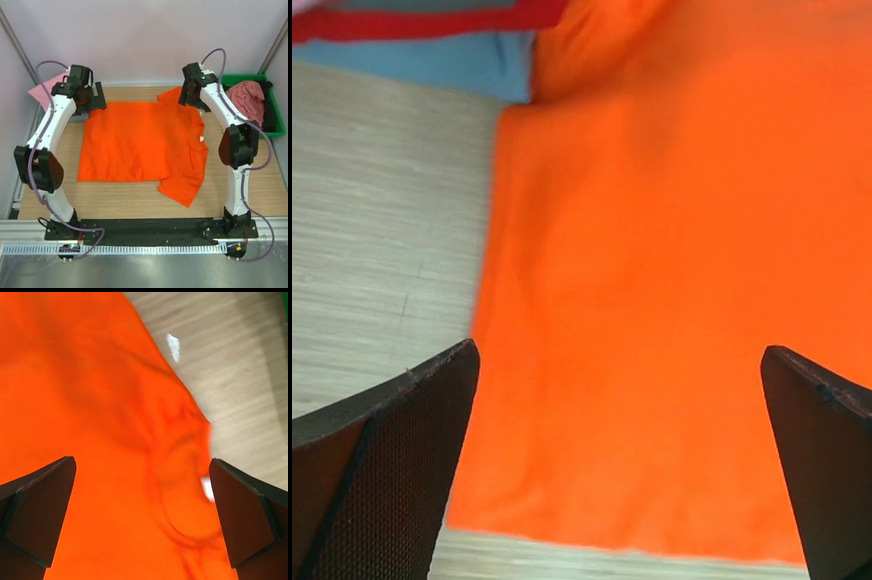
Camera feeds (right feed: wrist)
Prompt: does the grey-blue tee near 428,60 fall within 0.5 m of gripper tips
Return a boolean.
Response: True

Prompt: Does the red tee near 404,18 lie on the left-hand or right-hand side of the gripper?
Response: left

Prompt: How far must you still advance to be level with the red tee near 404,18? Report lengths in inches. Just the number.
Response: 6.4

